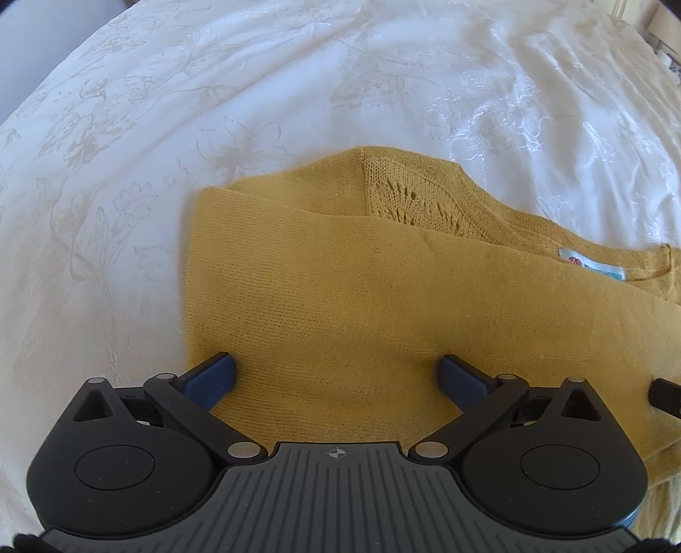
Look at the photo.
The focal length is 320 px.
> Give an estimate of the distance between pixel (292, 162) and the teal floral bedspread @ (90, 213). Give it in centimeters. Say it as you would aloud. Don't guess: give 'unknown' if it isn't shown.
unknown
> How far from pixel (273, 432) is the white floral bedspread @ (170, 106), in centimeters? Say it as you would aloud. Don't guess: give 'unknown' if it isn't shown.
Twenty-four centimetres
> What's the camera's distance to the mustard knit sweater @ (340, 297), in centimeters? Say it as you would aloud. Don't guess: give 'unknown' if it isn't shown.
Thirteen centimetres
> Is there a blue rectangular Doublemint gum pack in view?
No
